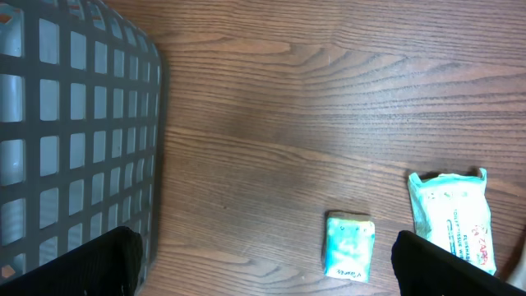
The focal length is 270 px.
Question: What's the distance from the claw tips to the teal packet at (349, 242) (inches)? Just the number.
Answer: 9.6

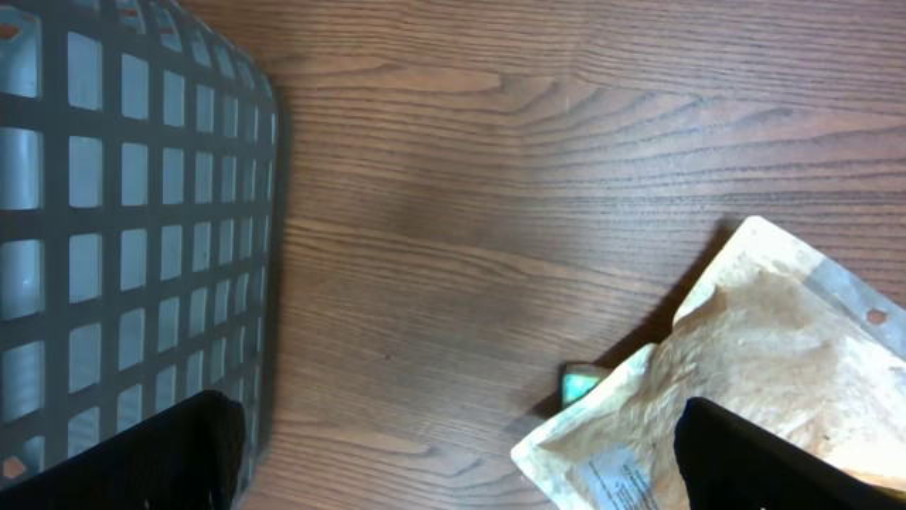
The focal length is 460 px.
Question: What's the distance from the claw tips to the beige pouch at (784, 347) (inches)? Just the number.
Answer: 8.7

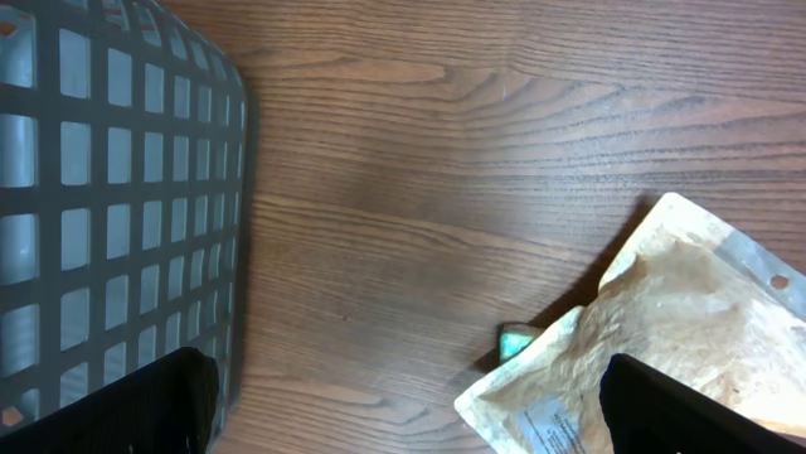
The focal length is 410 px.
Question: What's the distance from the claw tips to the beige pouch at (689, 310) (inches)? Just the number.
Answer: 8.6

